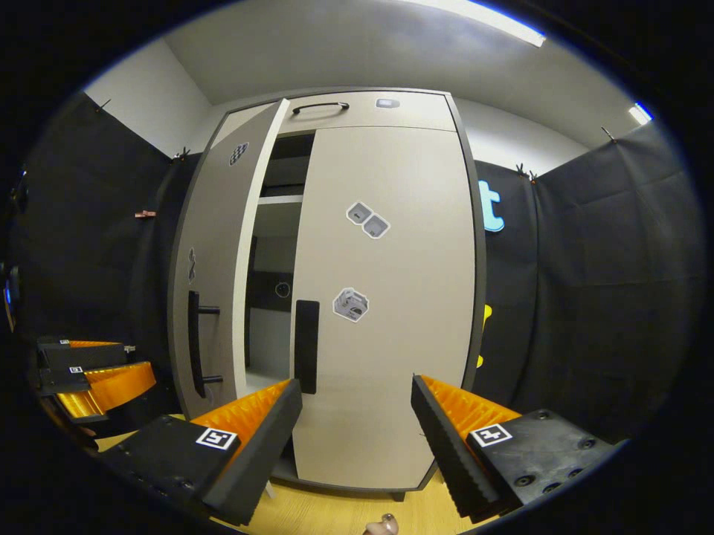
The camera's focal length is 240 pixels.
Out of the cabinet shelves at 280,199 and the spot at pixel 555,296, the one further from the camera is the spot at pixel 555,296.
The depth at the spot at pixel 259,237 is 621mm.
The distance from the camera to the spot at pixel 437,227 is 294mm.
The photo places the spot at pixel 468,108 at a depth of 996mm.
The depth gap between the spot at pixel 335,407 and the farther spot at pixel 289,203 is 108mm.
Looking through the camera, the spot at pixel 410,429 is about 263mm away.
